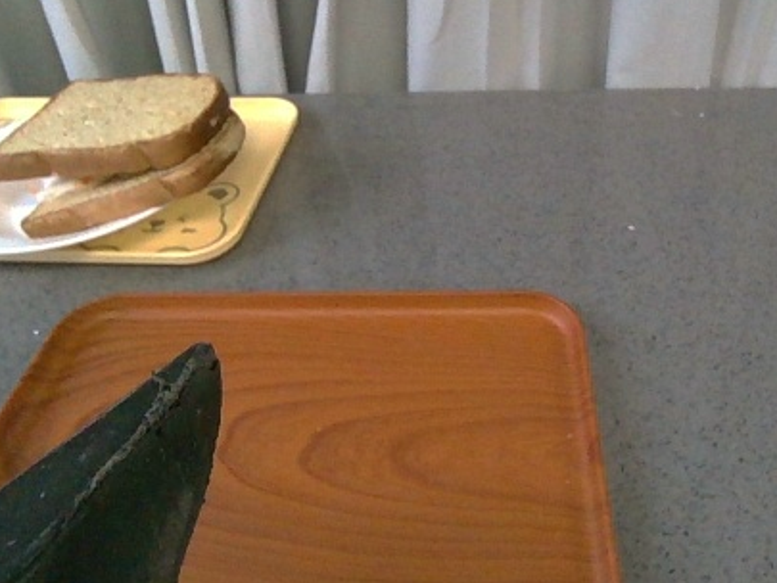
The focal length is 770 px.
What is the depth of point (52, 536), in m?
0.066
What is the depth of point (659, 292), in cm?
47.6
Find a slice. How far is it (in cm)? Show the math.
Pixel: (135, 125)
Opposite edges: (10, 135), (226, 118)
Span in pixels = sqrt((226 - 10)^2 + (135 - 118)^2) = 217 px
Physical span ≈ 15.3 cm
Depth = focal length * physical span / span in pixels = 770 * 15.3 / 217 = 54.3 cm
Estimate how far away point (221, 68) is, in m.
0.701
